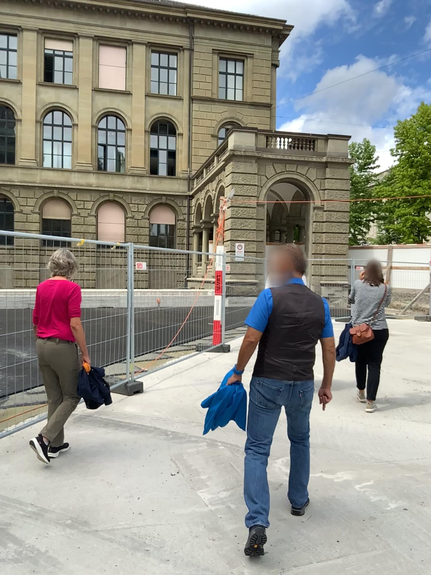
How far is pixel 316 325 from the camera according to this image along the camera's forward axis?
9.30 ft

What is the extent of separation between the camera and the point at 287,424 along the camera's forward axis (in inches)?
117

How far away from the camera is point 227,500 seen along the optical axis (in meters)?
3.30

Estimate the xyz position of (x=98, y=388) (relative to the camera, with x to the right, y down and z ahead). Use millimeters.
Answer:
(-985, 860, 4020)

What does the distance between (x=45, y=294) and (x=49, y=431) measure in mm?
1134

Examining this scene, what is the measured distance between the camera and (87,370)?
13.3 feet

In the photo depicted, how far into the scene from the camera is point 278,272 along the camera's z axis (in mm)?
2930

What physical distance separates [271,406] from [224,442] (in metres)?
1.72

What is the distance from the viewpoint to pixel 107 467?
3865 millimetres

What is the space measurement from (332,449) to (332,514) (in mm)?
1126

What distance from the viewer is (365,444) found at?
4273 millimetres

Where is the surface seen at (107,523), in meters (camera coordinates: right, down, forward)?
(-0.69, 1.50, 3.03)

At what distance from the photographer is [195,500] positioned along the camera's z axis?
330 cm

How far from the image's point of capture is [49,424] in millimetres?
3984

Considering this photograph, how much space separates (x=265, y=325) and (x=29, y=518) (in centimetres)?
198

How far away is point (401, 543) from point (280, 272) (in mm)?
1706

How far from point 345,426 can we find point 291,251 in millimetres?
2537

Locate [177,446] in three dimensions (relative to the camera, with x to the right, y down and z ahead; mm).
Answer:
(-346, 1426, 4250)
